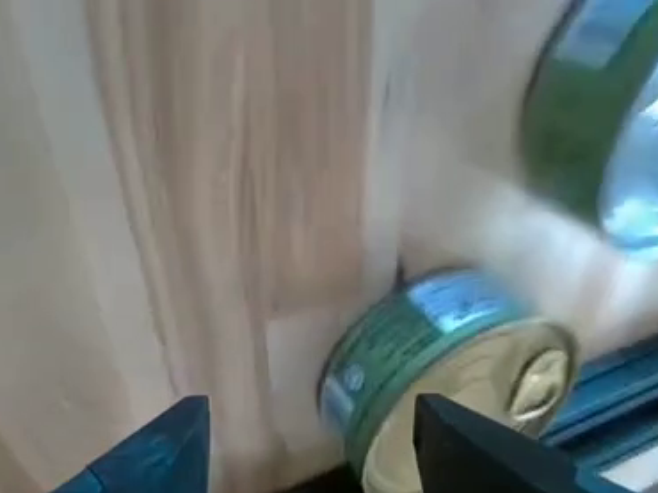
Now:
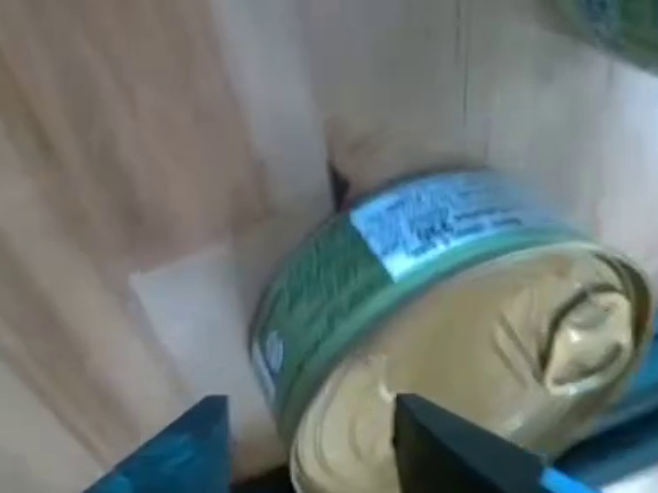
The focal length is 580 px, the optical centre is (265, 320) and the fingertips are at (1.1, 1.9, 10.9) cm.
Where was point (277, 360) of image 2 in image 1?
[357, 383]
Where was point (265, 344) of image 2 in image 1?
[343, 373]
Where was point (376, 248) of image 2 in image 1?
[434, 311]
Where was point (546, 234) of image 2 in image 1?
[527, 311]
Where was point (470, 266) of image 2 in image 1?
[488, 328]
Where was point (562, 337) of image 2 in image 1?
[526, 380]
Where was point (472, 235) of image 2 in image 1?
[489, 309]
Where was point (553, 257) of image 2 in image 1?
[531, 327]
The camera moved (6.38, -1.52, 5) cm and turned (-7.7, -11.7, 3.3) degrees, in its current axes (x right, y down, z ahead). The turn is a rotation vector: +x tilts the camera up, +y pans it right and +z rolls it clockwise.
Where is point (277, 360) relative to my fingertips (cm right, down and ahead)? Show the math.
Match in image 1: (357, 383)
Lens distortion: small
With the camera's turn undone = (357, 383) rotated by (7.7, 11.7, -3.3) degrees = (485, 297)
Shift in x = 485 − 277 = 208 px
Pixels from centre = 485 − 265 = 220 px
Depth = (focal length × move right − pixels from centre × move ahead) ÷ shift = (580 × 6.38 − 220 × 5) ÷ 208 = (3700.4 − 1100) ÷ 208 = 2600.4 ÷ 208 = 12.5 cm
Right of the camera = (x − centre x) × depth ÷ focal length = (277 − 265) × 12.5 ÷ 580 = 0.3 cm
Down from the camera = (y − centre y) × depth ÷ focal length = (360 − 320) × 12.5 ÷ 580 = 0.9 cm
From the fingertips = (right, down, depth) − fingertips = (0.3, 0.9, 12.5) − (1.1, 1.9, 10.9) = (-0.8, -1.0, 1.6) cm
Between the fingers? no
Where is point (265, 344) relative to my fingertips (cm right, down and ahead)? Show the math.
Match in image 1: (343, 373)
Lens distortion: small
With the camera's turn undone = (343, 373) rotated by (7.7, 11.7, -3.3) degrees = (469, 287)
Shift in x = 469 − 265 = 204 px
Pixels from centre = 469 − 265 = 204 px
Depth = (focal length × move right − pixels from centre × move ahead) ÷ shift = (580 × 6.38 − 204 × 5) ÷ 204 = (3700.4 − 1020) ÷ 204 = 2680.4 ÷ 204 = 13.1 cm
Right of the camera = (x − centre x) × depth ÷ focal length = (265 − 265) × 13.1 ÷ 580 = 0.0 cm
Down from the camera = (y − centre y) × depth ÷ focal length = (344 − 320) × 13.1 ÷ 580 = 0.5 cm
From the fingertips = (right, down, depth) − fingertips = (0.0, 0.5, 13.1) − (1.1, 1.9, 10.9) = (-1.1, -1.4, 2.2) cm
Between the fingers? no
